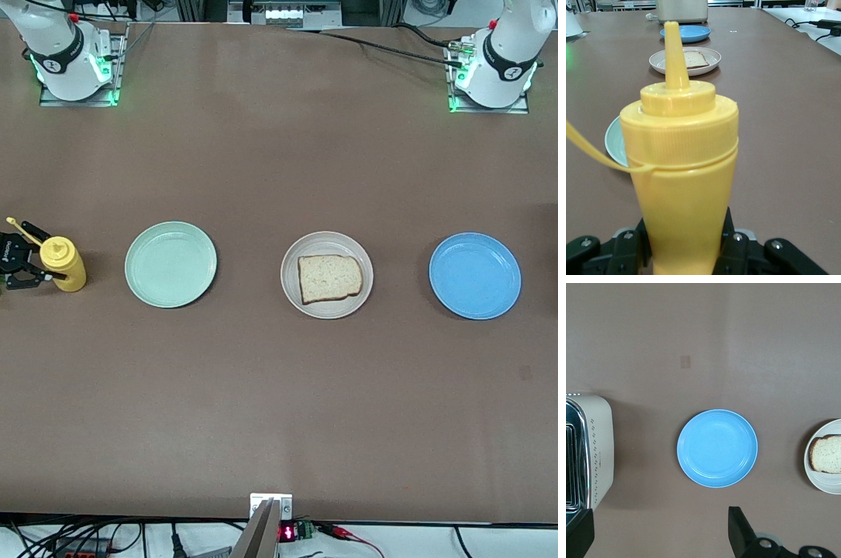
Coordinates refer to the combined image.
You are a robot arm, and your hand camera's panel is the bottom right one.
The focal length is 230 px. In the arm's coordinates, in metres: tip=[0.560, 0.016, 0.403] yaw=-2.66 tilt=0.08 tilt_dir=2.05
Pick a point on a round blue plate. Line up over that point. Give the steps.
Round blue plate: at (716, 448)
Where the gripper would land: (673, 424)
Offset right in the image ≈ 0.108 m
Offset up in the image ≈ -0.063 m
Image right, in the arm's axes = (cos(yaw), sin(yaw)) = (cos(-2.66), sin(-2.66)) = (-0.886, -0.463)
Image up, in the arm's axes = (-sin(yaw), cos(yaw)) = (0.463, -0.886)
Move = offset right × image right + offset up × image up = 0.108 × (-0.886, -0.463) + (-0.063) × (0.463, -0.886) = (-0.125, 0.006) m
Goal = tip + move = (0.560, 0.016) + (-0.125, 0.006) = (0.435, 0.022) m
Length of the move = √((-0.125)² + 0.006²) = 0.125 m
Lined up already (within 0.02 m)? 0.125 ≥ 0.02, so no
